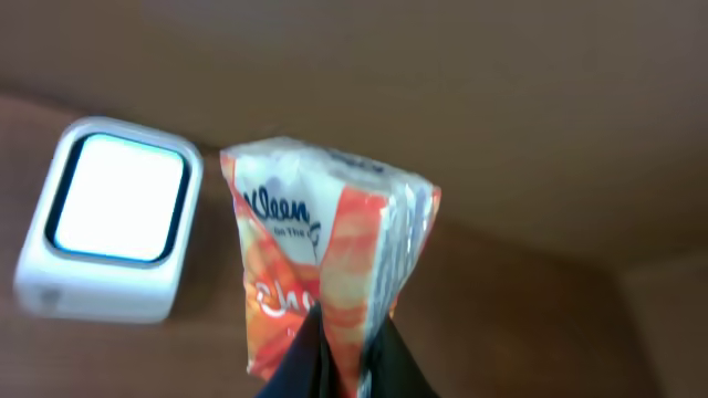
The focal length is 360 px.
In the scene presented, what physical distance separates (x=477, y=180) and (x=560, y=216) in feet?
0.52

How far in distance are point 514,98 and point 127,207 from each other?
0.32m

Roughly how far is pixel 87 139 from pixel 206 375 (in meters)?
0.20

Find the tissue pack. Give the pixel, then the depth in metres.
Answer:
(331, 243), 0.068 metres

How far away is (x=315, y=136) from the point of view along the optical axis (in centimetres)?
35.5

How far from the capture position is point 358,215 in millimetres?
63

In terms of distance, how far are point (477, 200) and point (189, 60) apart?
1.147 ft

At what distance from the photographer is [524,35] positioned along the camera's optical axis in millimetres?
259

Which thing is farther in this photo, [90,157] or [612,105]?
[612,105]

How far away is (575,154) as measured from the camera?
370mm

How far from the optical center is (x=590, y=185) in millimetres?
418

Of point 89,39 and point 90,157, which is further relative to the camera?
point 89,39

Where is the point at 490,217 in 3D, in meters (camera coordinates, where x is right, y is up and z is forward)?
(0.189, -0.027, 0.483)

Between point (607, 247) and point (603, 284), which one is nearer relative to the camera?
point (607, 247)

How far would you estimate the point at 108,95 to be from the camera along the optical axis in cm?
31.2

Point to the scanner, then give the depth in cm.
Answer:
(116, 216), 23.7 cm

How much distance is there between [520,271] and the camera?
1.817 feet

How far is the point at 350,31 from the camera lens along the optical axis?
0.26 metres

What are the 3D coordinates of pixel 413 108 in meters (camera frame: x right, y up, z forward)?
(0.056, 0.079, 0.321)
